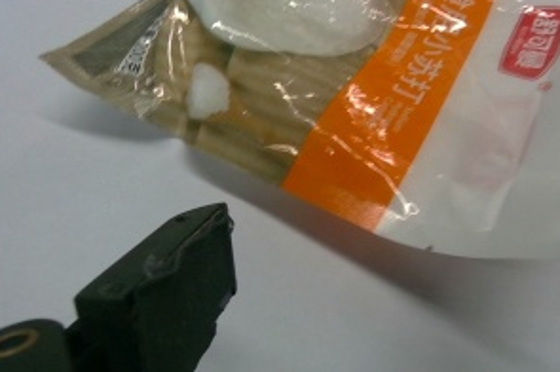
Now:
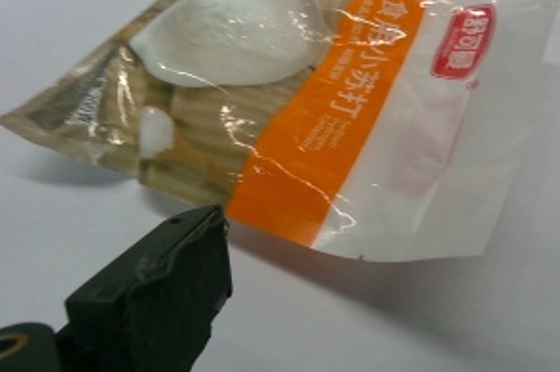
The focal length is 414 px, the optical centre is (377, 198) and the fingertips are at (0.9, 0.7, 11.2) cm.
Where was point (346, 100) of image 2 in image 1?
[409, 85]
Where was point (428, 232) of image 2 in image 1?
[502, 231]
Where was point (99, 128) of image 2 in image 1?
[146, 80]
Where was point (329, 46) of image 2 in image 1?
[391, 27]
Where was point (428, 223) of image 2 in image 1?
[502, 221]
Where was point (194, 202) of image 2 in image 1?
[248, 170]
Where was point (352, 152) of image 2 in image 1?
[416, 139]
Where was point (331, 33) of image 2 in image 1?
[394, 13]
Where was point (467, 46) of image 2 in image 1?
[538, 46]
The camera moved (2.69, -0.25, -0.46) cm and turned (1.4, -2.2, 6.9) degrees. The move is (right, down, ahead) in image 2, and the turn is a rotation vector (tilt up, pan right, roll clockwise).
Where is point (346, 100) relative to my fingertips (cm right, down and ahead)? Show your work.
Match in image 1: (409, 85)
Lens distortion: small
With the camera's turn undone = (409, 85) rotated by (-1.4, 2.2, -6.9) degrees = (412, 91)
Shift in x = 412 - 346 = 66 px
Pixels from centre = 412 - 377 = 35 px
Depth = (focal length * move right - pixels from centre * move ahead) / shift = (414 * 2.69 - 35 * (-0.46)) / 66 = (1113.66 - (-16.1)) / 66 = 1129.76 / 66 = 17.1 cm
Right of the camera = (x - centre x) * depth / focal length = (346 - 377) * 17.1 / 414 = -1.3 cm
Down from the camera = (y - centre y) * depth / focal length = (100 - 198) * 17.1 / 414 = -4.0 cm
From the fingertips = (right, down, depth) - fingertips = (-1.3, -4.0, 17.1) - (0.9, 0.7, 11.2) = (-2.2, -4.7, 5.9) cm
Between the fingers? no
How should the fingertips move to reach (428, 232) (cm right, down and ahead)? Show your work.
Match in image 1: (502, 231)
Lens distortion: small
With the camera's turn undone = (502, 231) rotated by (-1.4, 2.2, -6.9) degrees = (524, 225)
Shift in x = 524 - 428 = 96 px
Pixels from centre = 524 - 377 = 147 px
Depth = (focal length * move right - pixels from centre * move ahead) / shift = (414 * 2.69 - 147 * (-0.46)) / 96 = (1113.66 - (-67.62)) / 96 = 1181.28 / 96 = 12.3 cm
Right of the camera = (x - centre x) * depth / focal length = (428 - 377) * 12.3 / 414 = 1.5 cm
Down from the camera = (y - centre y) * depth / focal length = (232 - 198) * 12.3 / 414 = 1.0 cm
From the fingertips = (right, down, depth) - fingertips = (1.5, 1.0, 12.3) - (0.9, 0.7, 11.2) = (0.6, 0.3, 1.1) cm
Between the fingers? maybe
